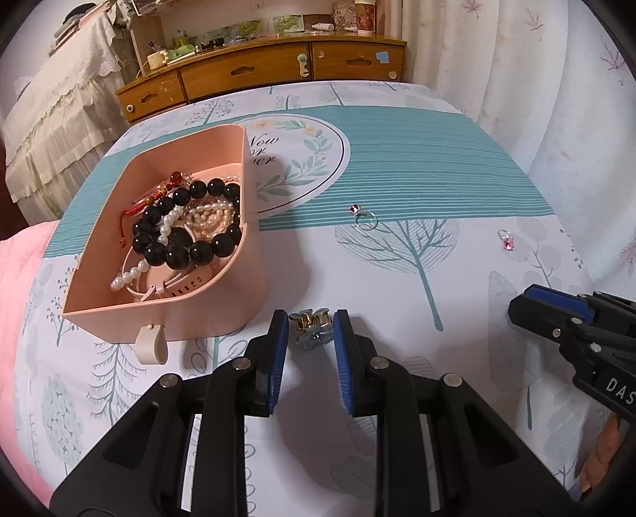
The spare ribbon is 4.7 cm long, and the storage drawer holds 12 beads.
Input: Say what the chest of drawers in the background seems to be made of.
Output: The chest of drawers seems to be made of wood.
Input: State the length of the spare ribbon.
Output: The spare ribbon is 4.7 cm long.
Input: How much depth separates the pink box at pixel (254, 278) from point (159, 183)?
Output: Measured from the camera, point (159, 183) sits behind the pink box at pixel (254, 278) by 4.3 inches.
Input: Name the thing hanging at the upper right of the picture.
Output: It is a white curtain with a leaf pattern.
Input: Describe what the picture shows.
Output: A black gripper is closing around a small shiny piece on a table with a leaf-patterned cover, beside a pink box of beaded jewelry and two small pieces with pink stones, with drawers and a curtain behind.
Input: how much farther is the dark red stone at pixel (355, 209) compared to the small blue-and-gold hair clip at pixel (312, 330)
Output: The dark red stone at pixel (355, 209) is farther from the camera than the small blue-and-gold hair clip at pixel (312, 330) by 2.4 inches.
